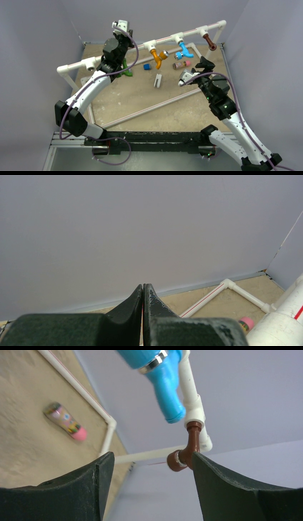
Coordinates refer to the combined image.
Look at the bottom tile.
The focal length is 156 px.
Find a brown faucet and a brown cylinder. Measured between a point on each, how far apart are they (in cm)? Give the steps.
Brown faucet: pixel (186, 454), depth ≈ 26.4 cm
Brown cylinder: pixel (193, 439), depth ≈ 27.1 cm
Gap in the image plane ≈ 3.0 cm
Depth gap = 27.1 - 26.4 = 0.7 cm
Total distance = √(gap in the image plane² + depth gap²) = √(3.0² + 0.7²) = 3.1 cm
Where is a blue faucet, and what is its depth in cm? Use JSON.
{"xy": [164, 382], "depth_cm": 13.3}
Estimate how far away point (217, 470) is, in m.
0.094
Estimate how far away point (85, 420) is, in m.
0.545
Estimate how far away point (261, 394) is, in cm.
52.5
